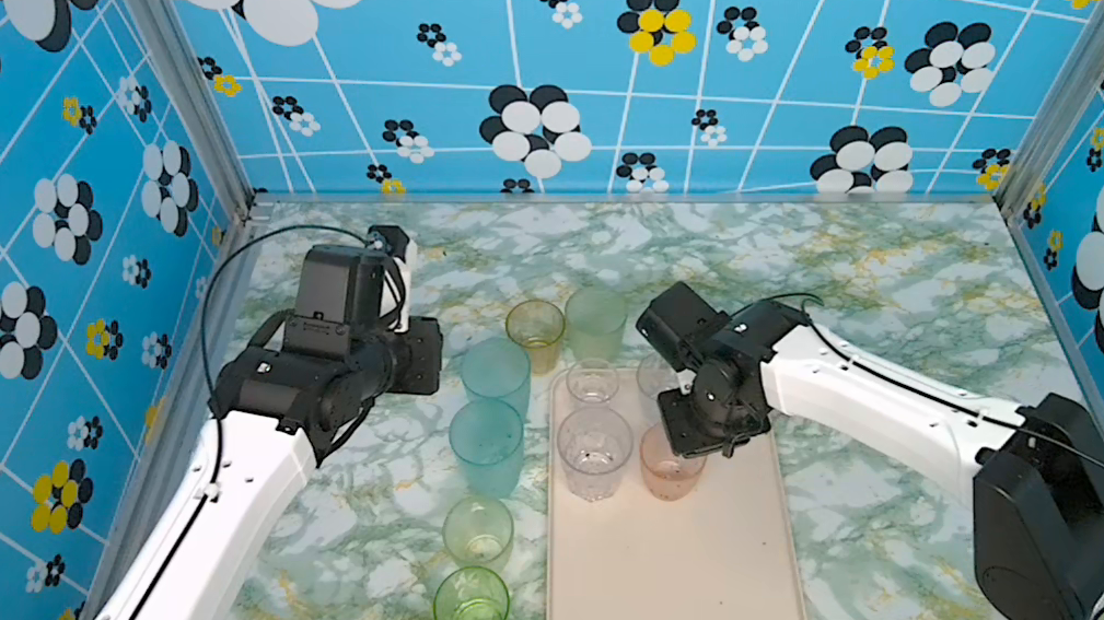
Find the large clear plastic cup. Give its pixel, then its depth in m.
(593, 448), 0.950 m
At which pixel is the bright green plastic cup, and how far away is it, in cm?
(471, 605), 85.3 cm
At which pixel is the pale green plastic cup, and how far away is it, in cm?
(476, 530), 89.7 cm
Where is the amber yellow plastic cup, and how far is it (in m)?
(537, 325), 1.034 m
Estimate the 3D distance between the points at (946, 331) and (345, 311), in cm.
82.5
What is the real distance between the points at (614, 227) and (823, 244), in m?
0.31
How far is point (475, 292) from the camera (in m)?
1.12
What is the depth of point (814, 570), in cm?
87.4
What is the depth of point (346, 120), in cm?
116.3
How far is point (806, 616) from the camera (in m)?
0.83
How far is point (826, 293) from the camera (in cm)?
111.8
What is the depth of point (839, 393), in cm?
57.6
